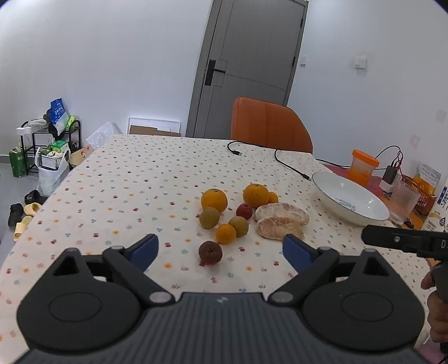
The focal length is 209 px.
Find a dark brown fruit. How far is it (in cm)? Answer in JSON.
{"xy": [210, 252], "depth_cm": 21.4}
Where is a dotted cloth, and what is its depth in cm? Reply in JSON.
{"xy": [134, 179], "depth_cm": 35.0}
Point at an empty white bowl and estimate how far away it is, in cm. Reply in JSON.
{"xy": [350, 199], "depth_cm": 45.4}
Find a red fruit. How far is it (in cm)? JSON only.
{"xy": [244, 211], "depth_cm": 30.7}
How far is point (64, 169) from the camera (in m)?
1.296
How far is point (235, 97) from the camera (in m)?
1.754
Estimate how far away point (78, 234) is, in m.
0.205
